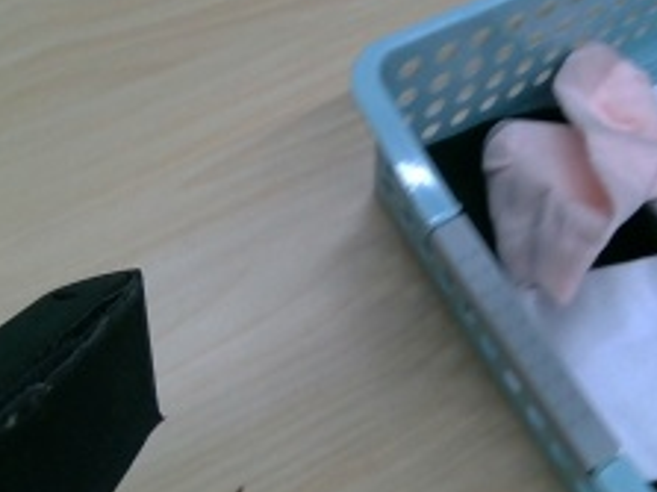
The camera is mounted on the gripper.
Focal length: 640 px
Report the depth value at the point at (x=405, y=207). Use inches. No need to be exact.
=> Maybe 10 in.
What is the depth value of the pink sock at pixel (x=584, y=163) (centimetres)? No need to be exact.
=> I'd estimate 23 cm.
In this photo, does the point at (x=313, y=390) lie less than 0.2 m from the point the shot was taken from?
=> No.
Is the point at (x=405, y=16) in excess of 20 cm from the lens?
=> Yes.
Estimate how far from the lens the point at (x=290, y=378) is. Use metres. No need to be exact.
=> I'd say 0.25 m.
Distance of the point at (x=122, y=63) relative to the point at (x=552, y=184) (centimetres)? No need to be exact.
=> Looks like 21 cm.
